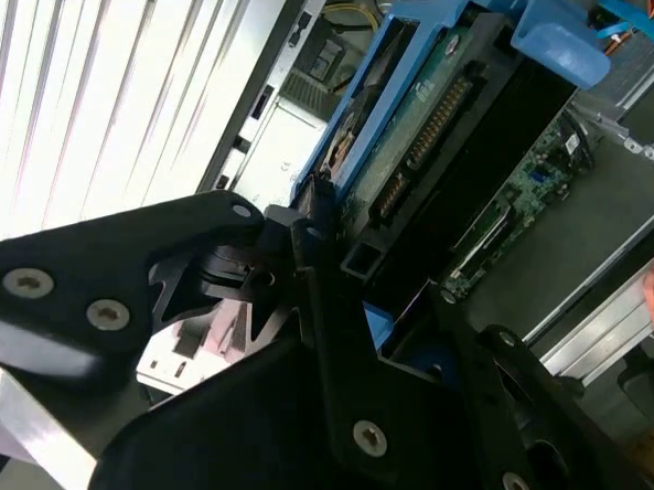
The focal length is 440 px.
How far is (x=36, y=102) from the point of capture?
484 mm

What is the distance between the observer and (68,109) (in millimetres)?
487

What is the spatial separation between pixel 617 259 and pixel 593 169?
142 millimetres

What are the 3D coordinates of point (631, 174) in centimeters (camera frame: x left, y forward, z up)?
(-29.1, 41.3, 6.7)

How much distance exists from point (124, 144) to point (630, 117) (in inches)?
22.23

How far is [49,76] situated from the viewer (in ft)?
1.543

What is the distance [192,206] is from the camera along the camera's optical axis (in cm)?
10.2

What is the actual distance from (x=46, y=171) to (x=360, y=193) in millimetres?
525

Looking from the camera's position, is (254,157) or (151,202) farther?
(151,202)

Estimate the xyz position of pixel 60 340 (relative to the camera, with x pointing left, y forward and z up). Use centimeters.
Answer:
(3.7, 6.1, -1.3)

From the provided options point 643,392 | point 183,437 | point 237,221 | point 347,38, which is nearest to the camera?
point 183,437

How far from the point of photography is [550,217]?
497mm

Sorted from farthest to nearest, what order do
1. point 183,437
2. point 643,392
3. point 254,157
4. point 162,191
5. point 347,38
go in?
point 643,392 > point 162,191 > point 347,38 > point 254,157 > point 183,437

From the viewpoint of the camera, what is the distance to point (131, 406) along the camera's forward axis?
0.066 m

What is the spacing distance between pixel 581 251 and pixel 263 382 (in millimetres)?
431

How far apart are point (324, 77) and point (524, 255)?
11.91 inches

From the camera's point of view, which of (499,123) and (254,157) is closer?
(499,123)

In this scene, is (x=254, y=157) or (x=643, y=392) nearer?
(x=254, y=157)

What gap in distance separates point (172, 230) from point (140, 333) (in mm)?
30

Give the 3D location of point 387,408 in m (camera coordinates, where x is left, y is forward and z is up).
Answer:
(-0.010, 0.071, -0.027)

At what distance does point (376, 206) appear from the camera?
0.121m

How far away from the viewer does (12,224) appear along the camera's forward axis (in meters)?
0.560

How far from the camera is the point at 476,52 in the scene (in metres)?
0.103
